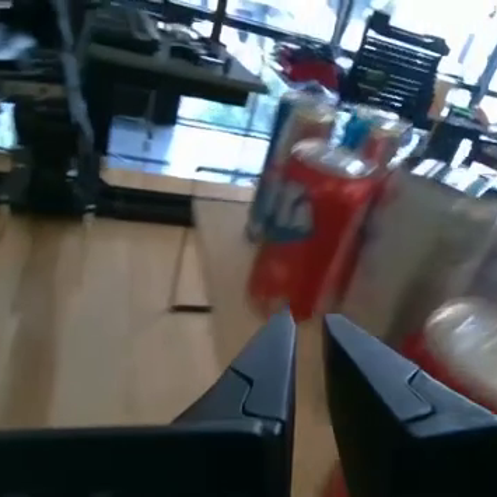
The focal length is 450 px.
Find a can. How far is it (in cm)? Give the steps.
Pixel: (321, 196)
Edges: (272, 218), (347, 249)
Apparent size = √((347 - 272)² + (249 - 218)²) = 81 px
Physical size ≈ 5.6 cm
Distance = focal length · physical size / apparent size = 450 · 5.6 / 81 = 31.1 cm
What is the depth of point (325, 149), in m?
0.318
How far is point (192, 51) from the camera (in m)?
1.062
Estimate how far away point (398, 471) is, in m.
0.060
